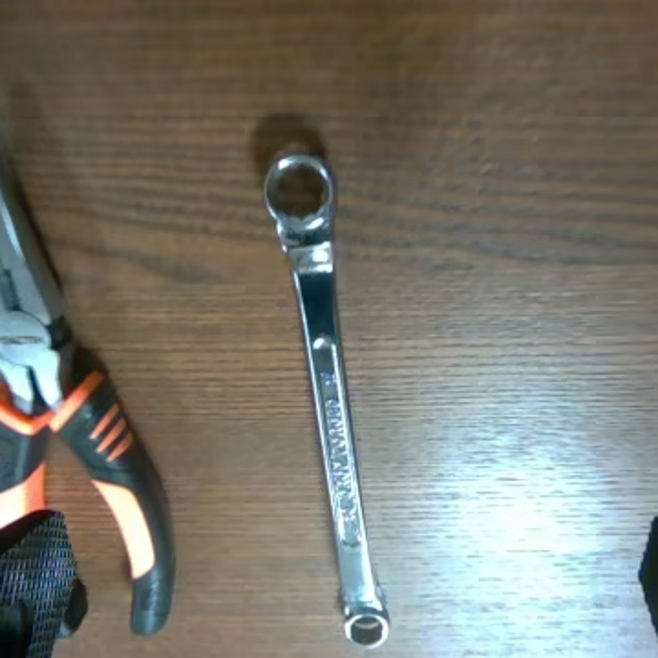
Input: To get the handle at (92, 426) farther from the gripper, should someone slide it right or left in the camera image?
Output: left
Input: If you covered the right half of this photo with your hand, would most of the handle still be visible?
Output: yes
